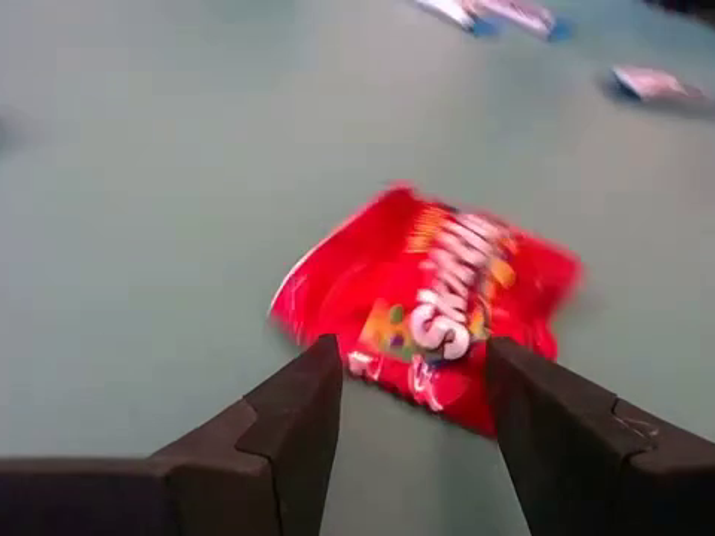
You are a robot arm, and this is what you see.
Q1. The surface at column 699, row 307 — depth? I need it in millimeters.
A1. roughly 147 millimeters

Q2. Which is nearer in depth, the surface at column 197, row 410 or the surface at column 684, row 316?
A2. the surface at column 197, row 410

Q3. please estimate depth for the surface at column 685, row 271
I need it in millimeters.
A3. roughly 159 millimeters

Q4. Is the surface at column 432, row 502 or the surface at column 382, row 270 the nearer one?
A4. the surface at column 432, row 502

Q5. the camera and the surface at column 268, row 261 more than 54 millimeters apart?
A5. yes

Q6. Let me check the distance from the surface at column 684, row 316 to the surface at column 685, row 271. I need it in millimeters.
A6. roughly 25 millimeters

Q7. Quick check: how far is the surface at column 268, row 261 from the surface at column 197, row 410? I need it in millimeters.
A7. roughly 43 millimeters

